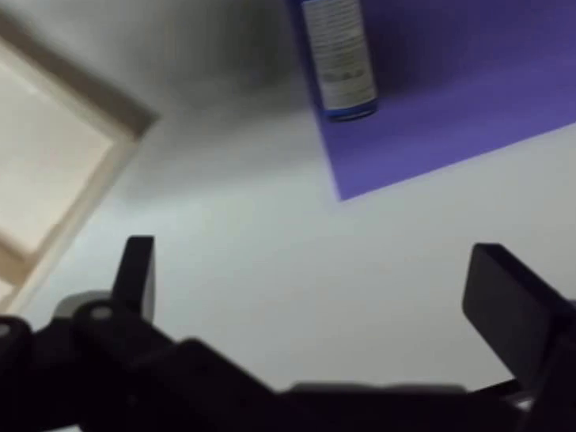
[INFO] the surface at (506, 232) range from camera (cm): 34
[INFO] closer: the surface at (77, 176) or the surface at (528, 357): surface at (528, 357)
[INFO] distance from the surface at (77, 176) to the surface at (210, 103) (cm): 7
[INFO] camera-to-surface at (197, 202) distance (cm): 29
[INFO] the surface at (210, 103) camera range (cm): 27
